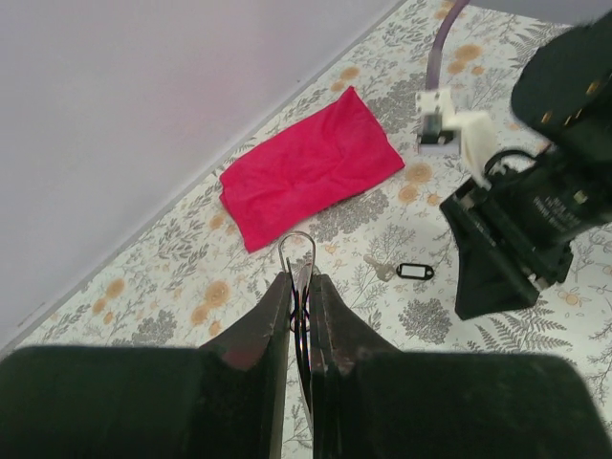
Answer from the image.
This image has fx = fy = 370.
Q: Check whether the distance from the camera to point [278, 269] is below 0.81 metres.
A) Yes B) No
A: A
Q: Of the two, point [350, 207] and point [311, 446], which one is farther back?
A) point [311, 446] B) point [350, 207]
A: B
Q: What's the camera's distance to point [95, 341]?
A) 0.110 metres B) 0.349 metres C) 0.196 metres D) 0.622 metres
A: D
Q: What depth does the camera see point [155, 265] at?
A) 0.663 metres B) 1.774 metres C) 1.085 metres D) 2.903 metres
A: A
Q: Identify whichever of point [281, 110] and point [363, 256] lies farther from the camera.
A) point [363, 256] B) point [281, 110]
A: B
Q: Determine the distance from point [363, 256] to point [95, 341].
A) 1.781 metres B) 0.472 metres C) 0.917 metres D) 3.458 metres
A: B
